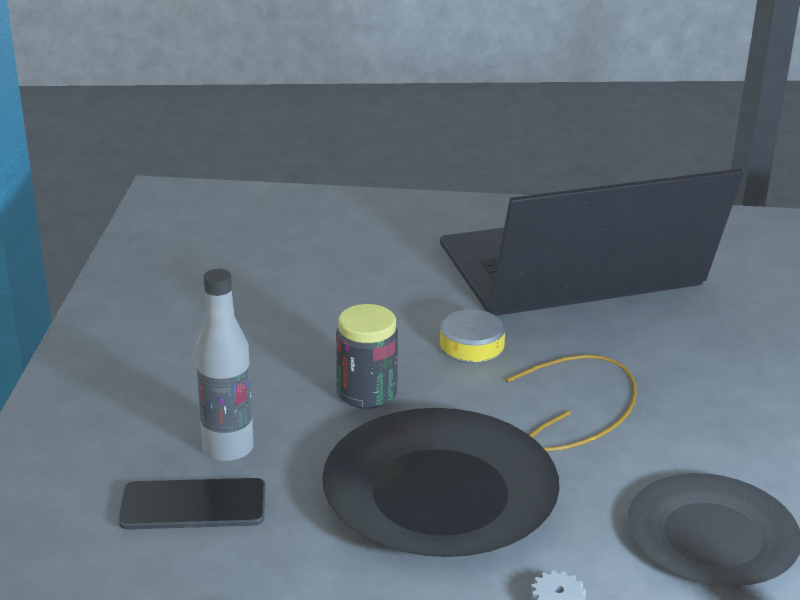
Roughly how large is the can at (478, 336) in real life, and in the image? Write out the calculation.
Physical span ≈ 8.3 cm
Edges: (440, 336), (504, 336)
Span in pixels = 504 - 440 = 64 px
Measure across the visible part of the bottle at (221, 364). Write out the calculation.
Physical span ≈ 5.9 cm
Edges: (196, 366), (249, 363)
Span in pixels = sqrt((249 - 196)^2 + (366 - 363)^2) = 53 px
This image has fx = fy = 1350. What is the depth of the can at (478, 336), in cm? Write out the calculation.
Distance from the camera = focal length * physical span / span in pixels = 1350 * 8.3 / 64 = 175.1 cm
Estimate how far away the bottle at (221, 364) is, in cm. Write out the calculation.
Distance from the camera = focal length * physical span / span in pixels = 1350 * 5.9 / 53 = 150.3 cm
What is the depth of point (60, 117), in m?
4.630
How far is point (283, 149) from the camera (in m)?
4.434
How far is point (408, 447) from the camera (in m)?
1.584
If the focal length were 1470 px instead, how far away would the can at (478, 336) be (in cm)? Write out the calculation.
Distance from the camera = focal length * physical span / span in pixels = 1470 * 8.3 / 64 = 190.6 cm
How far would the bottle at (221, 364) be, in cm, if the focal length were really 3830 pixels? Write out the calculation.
Distance from the camera = focal length * physical span / span in pixels = 3830 * 5.9 / 53 = 426.4 cm
